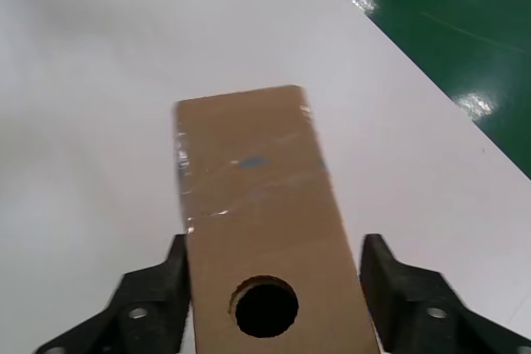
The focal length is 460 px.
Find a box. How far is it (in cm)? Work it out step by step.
Position in the image: (272, 271)
Opposite edges: (192, 289), (355, 269)
Size in pixels = √((355 - 192)² + (289 - 269)²) = 164 px
Physical size ≈ 4.9 cm
Distance from the camera = focal length · physical size / size in pixels = 460 · 4.9 / 164 = 13.7 cm
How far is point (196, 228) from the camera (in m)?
0.147
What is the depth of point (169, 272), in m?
0.134
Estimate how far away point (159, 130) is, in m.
0.485
